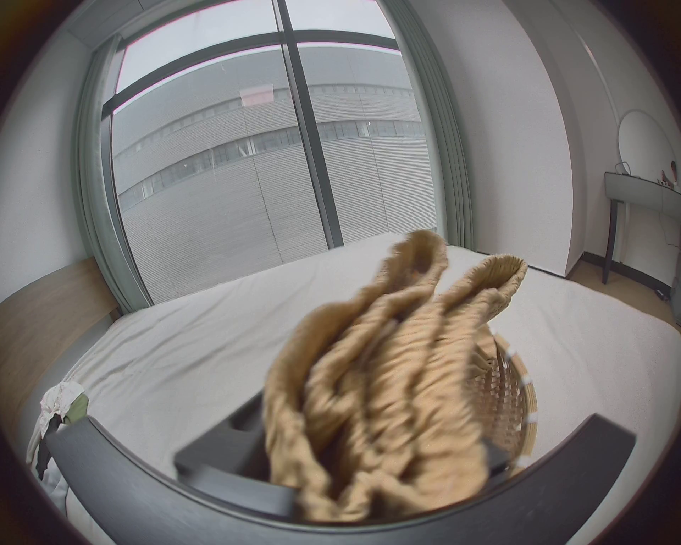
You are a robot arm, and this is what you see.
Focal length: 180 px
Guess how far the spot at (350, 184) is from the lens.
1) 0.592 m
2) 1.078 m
2
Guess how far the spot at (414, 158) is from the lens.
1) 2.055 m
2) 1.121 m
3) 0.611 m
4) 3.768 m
2
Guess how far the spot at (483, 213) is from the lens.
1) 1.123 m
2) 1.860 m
1
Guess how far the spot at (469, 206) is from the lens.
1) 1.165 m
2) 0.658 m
1
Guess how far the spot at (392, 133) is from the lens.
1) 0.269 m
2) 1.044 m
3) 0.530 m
2
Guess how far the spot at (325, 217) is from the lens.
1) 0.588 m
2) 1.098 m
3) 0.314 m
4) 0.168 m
2
